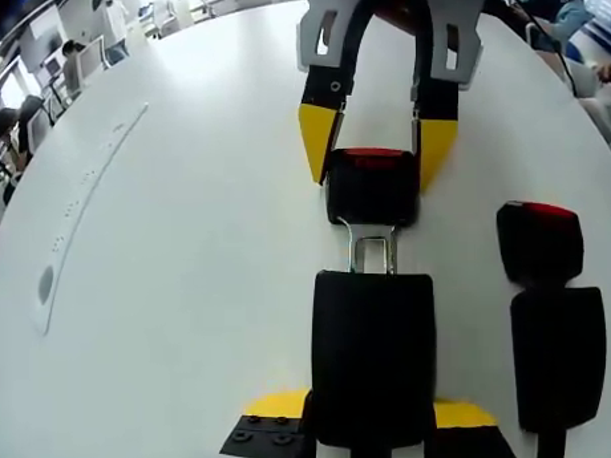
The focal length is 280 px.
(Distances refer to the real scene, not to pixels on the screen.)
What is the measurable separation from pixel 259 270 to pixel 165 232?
0.087 metres

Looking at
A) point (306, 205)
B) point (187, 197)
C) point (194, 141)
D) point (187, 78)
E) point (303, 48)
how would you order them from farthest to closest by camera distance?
point (187, 78) > point (194, 141) > point (187, 197) > point (306, 205) > point (303, 48)

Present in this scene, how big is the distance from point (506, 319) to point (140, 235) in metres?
0.261

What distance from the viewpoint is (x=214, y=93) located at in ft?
0.944

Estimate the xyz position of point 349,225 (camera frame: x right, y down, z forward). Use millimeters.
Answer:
(25, -2, 156)

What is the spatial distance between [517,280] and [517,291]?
0.013m

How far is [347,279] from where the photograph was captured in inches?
4.35

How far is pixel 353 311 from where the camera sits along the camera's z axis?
10.4 centimetres

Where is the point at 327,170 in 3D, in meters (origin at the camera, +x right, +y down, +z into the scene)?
(0.012, -0.035, 0.168)

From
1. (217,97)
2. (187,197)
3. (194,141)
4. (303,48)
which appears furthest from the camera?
(217,97)

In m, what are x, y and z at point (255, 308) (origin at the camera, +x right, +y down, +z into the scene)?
(-0.029, 0.044, 0.152)

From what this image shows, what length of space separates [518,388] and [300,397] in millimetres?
110

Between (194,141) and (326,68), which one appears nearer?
(326,68)

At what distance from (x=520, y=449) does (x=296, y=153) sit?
9.68 inches

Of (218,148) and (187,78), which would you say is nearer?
(218,148)

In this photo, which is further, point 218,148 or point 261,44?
point 261,44

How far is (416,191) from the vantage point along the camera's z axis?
15.0 cm

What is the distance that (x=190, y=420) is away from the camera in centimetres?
12.5

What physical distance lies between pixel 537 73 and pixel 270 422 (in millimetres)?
481

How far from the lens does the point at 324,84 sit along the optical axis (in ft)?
0.474

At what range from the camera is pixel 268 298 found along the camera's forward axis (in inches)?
6.08

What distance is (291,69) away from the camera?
28.6cm

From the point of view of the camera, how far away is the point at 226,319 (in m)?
0.152
